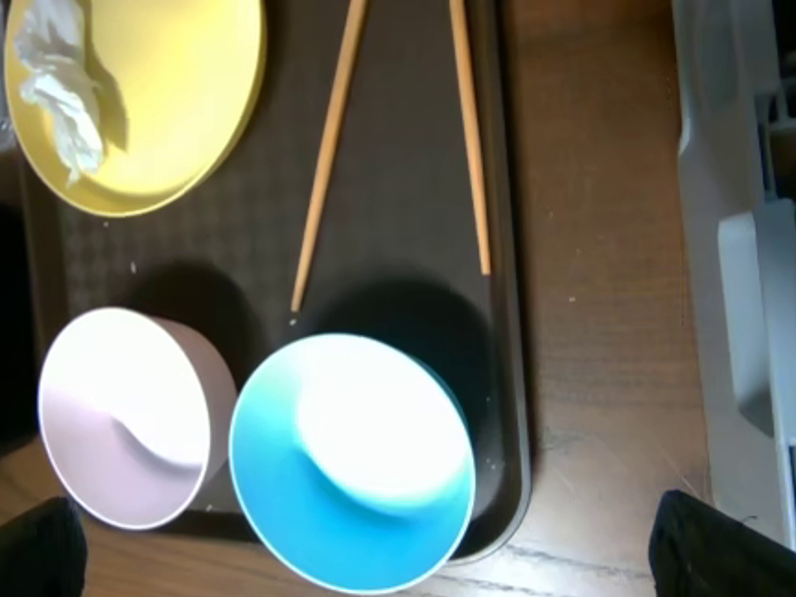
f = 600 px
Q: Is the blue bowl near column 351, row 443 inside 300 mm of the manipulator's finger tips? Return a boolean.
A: true
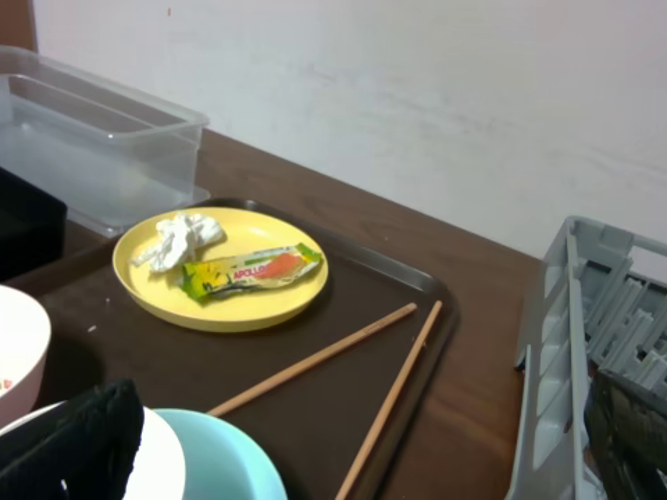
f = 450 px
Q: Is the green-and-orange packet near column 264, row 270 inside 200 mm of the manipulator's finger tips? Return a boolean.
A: false
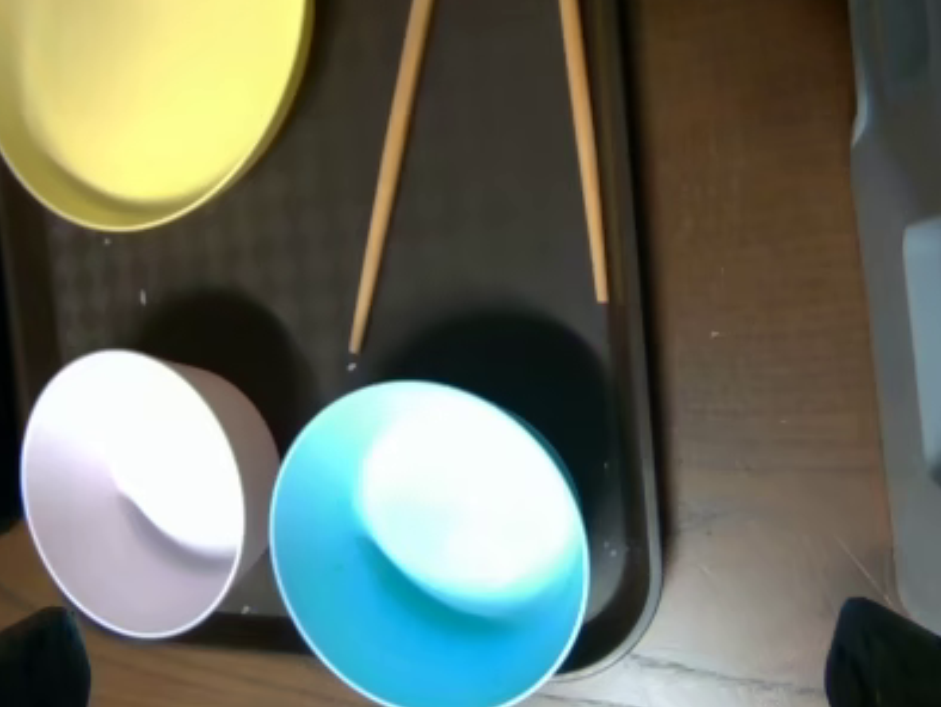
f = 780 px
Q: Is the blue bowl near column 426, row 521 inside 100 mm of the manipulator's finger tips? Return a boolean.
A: false
